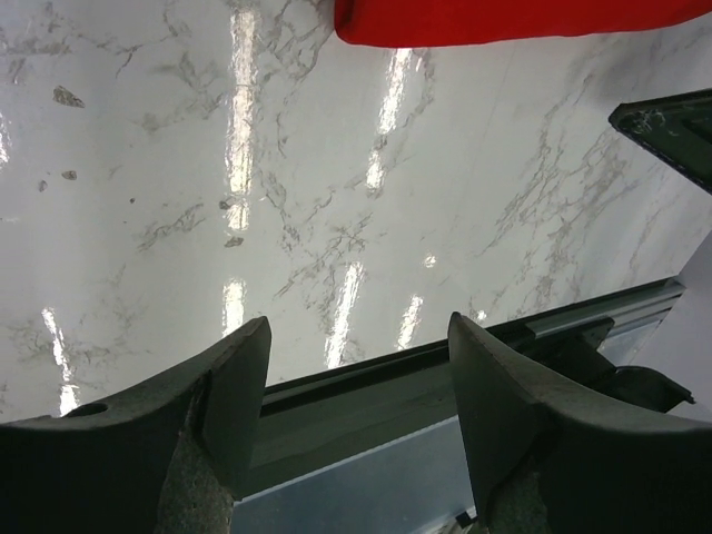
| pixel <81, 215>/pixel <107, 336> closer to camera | pixel <81, 215> |
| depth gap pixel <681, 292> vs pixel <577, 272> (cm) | 22.6 |
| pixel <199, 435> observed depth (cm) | 8.4 |
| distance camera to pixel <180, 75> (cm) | 18.9 |
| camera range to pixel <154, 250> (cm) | 23.1 |
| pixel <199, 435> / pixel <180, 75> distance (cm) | 16.4 |
